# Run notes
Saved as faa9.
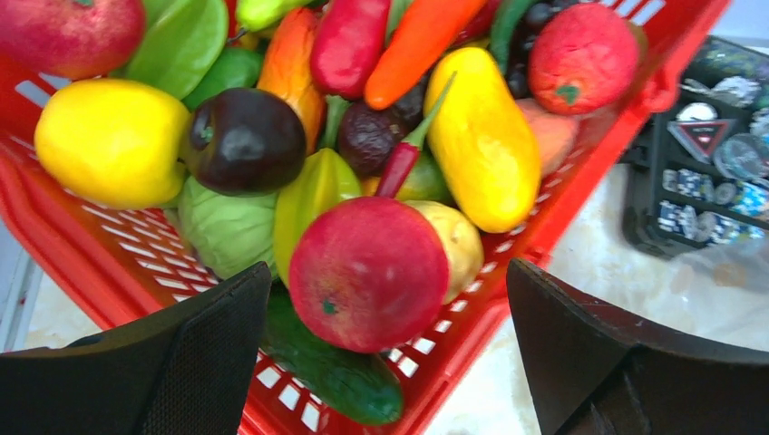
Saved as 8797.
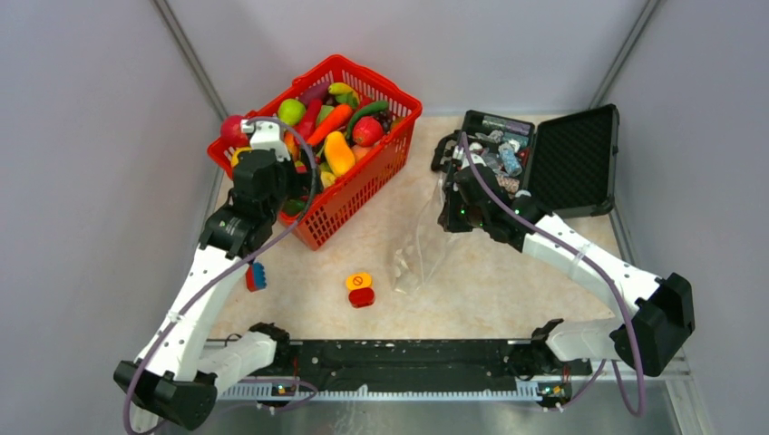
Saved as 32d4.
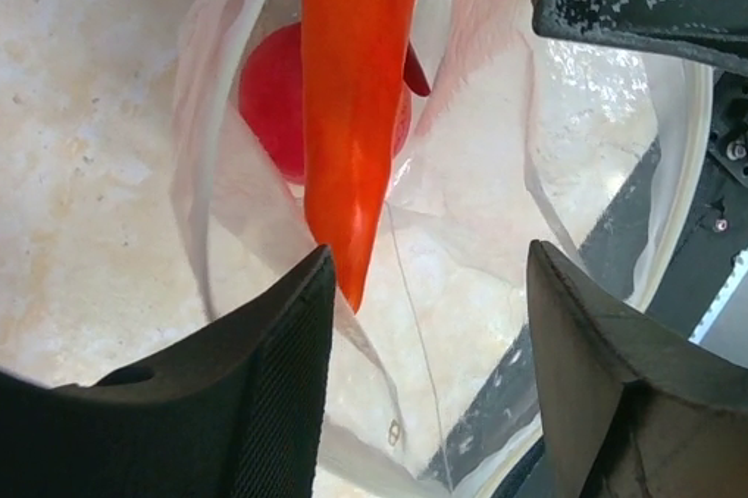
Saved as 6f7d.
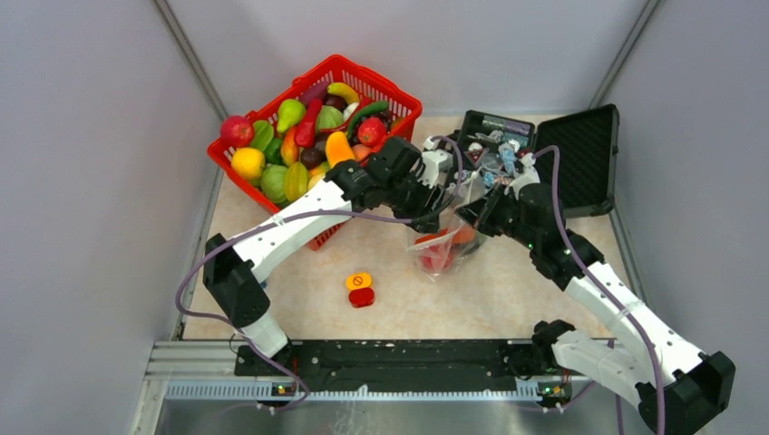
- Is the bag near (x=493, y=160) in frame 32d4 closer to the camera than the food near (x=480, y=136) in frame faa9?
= No
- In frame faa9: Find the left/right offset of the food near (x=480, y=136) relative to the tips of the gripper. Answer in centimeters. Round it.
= 5 to the right
